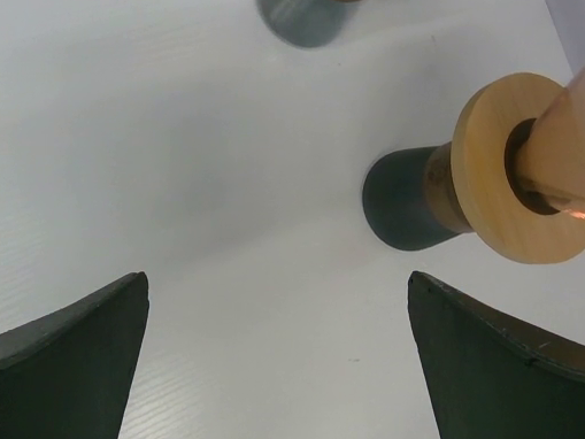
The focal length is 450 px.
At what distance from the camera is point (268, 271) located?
35.3cm

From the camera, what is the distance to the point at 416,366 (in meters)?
0.391

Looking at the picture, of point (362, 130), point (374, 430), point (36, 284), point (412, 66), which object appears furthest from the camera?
point (412, 66)

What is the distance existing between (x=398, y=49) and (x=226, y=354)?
0.315m

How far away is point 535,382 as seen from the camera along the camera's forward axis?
7.6 centimetres

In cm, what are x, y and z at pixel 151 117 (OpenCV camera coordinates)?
(-10.6, -7.6, 33.5)

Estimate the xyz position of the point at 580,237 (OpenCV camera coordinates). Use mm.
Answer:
(180, 11, 283)

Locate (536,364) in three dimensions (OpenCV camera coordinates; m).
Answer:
(0.041, 0.025, 0.076)

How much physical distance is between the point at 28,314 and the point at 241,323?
146mm

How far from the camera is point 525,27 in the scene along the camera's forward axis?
19.64 inches

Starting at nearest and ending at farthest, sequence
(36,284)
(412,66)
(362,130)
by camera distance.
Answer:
(36,284), (362,130), (412,66)

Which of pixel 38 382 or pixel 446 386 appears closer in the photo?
pixel 38 382

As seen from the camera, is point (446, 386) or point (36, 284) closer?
point (446, 386)

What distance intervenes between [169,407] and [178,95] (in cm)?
23.1

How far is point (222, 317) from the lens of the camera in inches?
13.18

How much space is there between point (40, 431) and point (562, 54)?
1.983 ft

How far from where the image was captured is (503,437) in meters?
0.086

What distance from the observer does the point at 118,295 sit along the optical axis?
0.400 feet

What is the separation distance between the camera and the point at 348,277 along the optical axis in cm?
37.8

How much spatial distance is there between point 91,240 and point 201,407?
14.3 cm

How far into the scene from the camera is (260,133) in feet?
1.200

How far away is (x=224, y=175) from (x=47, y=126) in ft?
0.422
